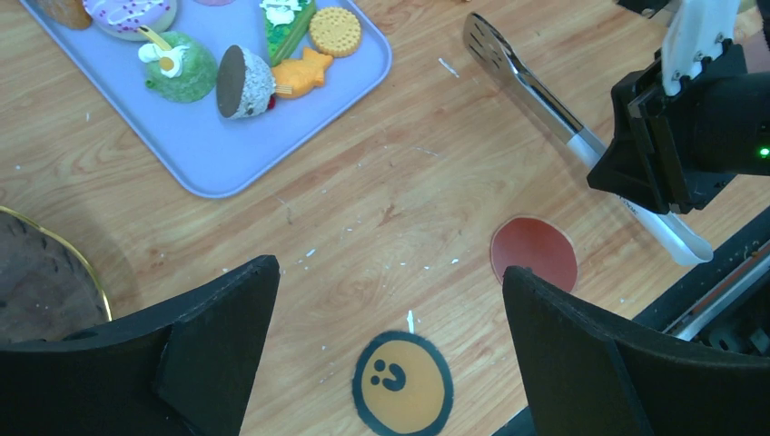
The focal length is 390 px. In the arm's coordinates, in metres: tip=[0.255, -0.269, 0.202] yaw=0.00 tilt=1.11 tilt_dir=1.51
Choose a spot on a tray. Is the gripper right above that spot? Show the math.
Tray: at (217, 152)
Going straight down, the gripper lands at: (364, 295)
Error right in the picture ≈ -0.131 m
Error up in the picture ≈ 0.116 m
Picture right, in the arm's axes = (cos(yaw), sin(yaw)) = (cos(0.00), sin(0.00)) = (1.000, 0.000)
Picture up, in the arm's axes = (-sin(yaw), cos(yaw)) = (0.000, 1.000)
Move = error right · picture right + error up · picture up = -0.131 · (1.000, 0.000) + 0.116 · (0.000, 1.000) = (-0.131, 0.116) m
Goal = tip + move = (0.255, -0.269) + (-0.131, 0.116) = (0.124, -0.153) m
Distance to move = √((-0.131)² + 0.116²) = 0.175 m
Lined up (within 0.02 m)? 0.175 ≥ 0.02, so no
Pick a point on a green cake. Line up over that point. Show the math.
Green cake: at (281, 45)
Going straight down, the gripper lands at: (364, 295)
Error right in the picture ≈ -0.081 m
Error up in the picture ≈ 0.206 m
Picture right, in the arm's axes = (cos(yaw), sin(yaw)) = (cos(0.00), sin(0.00)) = (1.000, 0.000)
Picture up, in the arm's axes = (-sin(yaw), cos(yaw)) = (0.000, 1.000)
Move = error right · picture right + error up · picture up = -0.081 · (1.000, 0.000) + 0.206 · (0.000, 1.000) = (-0.081, 0.206) m
Goal = tip + move = (0.255, -0.269) + (-0.081, 0.206) = (0.174, -0.063) m
Distance to move = √((-0.081)² + 0.206²) = 0.221 m
Lined up to begin with (within 0.02 m)? 0.221 ≥ 0.02, so no
